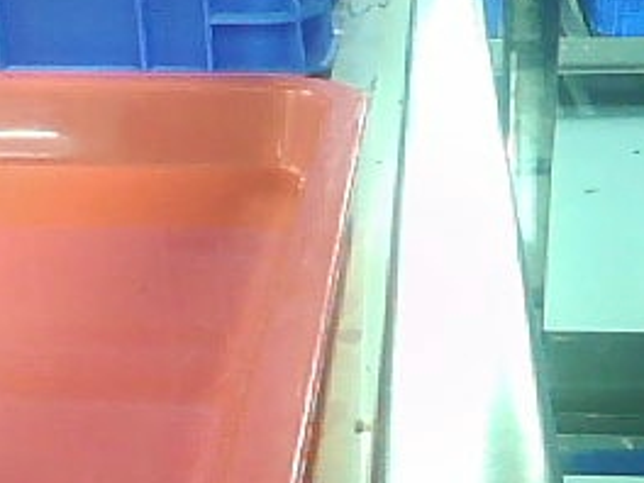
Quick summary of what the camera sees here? A shiny orange-red tray on the left, part of a blue plastic bin behind it, and a bright metal bar running alongside with pale surfaces on the right.
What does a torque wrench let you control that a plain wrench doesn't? It lets you tighten a fastener to a specific torque.
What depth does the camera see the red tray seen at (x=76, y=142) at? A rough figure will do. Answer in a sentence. Relative to the camera, the red tray seen at (x=76, y=142) sits at a depth of 0.44 meters.
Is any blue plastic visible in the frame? Yes, there's blue plastic at the top of the frame.
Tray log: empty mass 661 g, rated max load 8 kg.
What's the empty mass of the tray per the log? The tray's empty mass is logged as 661 g.
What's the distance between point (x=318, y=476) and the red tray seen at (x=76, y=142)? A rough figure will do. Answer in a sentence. Taking depth into account, point (x=318, y=476) and the red tray seen at (x=76, y=142) are 0.22 meters apart.
